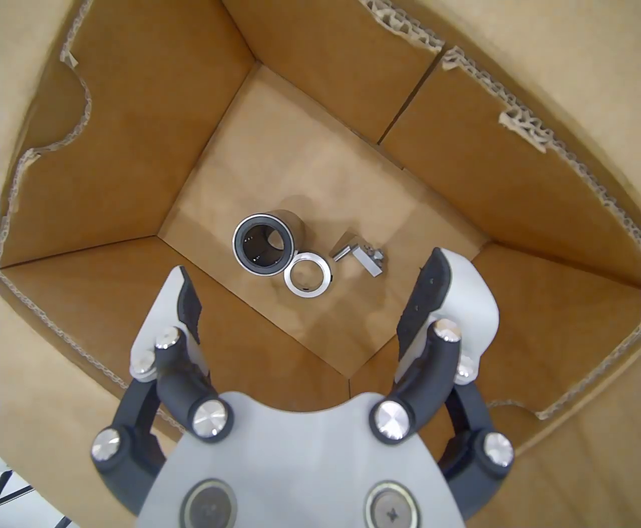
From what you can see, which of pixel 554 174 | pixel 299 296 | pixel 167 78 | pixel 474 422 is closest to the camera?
pixel 474 422

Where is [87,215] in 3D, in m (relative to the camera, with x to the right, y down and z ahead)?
(-0.171, -0.031, 0.178)

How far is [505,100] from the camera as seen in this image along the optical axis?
0.261ft

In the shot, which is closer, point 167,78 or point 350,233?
point 167,78

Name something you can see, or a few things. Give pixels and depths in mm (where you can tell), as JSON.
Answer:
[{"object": "small metal bracket", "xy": [363, 255], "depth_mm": 224}, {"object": "dark metal cylinder", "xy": [265, 242], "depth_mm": 242}, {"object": "flat metal ring", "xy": [308, 274]}]

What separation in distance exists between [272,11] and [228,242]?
7.96 inches

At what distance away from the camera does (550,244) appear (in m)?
0.143

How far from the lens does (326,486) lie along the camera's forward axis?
0.149ft

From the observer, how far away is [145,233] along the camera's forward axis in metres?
0.258

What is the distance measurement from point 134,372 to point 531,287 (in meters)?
0.228

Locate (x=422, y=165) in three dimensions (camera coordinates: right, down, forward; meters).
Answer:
(0.092, -0.074, 0.189)

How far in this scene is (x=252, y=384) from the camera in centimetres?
20.0

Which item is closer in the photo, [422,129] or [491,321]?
[491,321]

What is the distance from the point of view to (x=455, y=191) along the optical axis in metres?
0.186

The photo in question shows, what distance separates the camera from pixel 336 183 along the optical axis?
239 mm

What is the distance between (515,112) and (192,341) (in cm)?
14.4

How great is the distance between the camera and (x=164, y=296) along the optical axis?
9.6 cm

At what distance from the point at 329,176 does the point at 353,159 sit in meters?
0.029
